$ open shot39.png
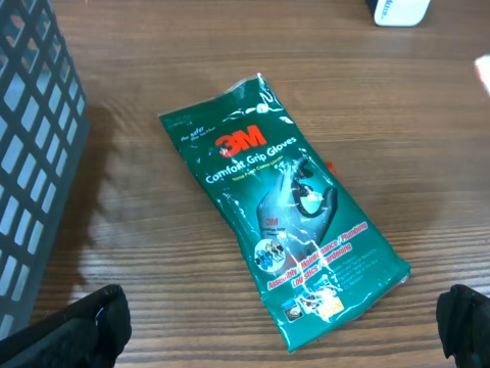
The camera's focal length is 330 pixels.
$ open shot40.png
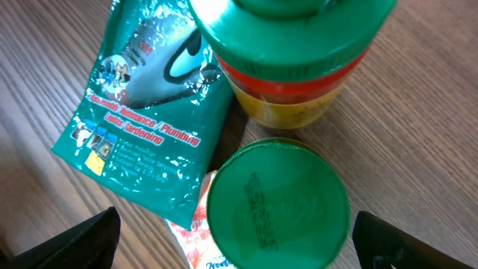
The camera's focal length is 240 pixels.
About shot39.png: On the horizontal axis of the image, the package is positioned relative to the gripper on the right.
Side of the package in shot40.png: left.
